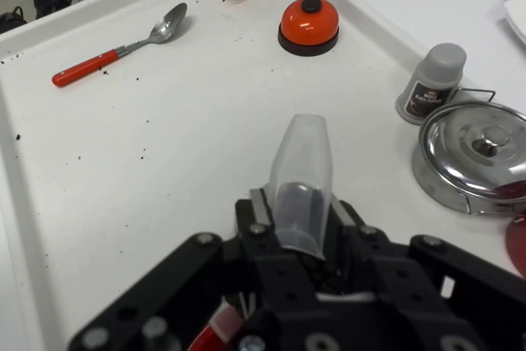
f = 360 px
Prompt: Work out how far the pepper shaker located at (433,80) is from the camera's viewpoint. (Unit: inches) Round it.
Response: 12

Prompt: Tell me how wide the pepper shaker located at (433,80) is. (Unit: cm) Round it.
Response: 4

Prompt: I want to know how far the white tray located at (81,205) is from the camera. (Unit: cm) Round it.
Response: 36

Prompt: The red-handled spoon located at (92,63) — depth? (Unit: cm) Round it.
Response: 44

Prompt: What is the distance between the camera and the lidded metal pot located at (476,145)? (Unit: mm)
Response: 292

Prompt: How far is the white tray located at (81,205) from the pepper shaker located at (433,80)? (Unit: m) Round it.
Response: 0.35

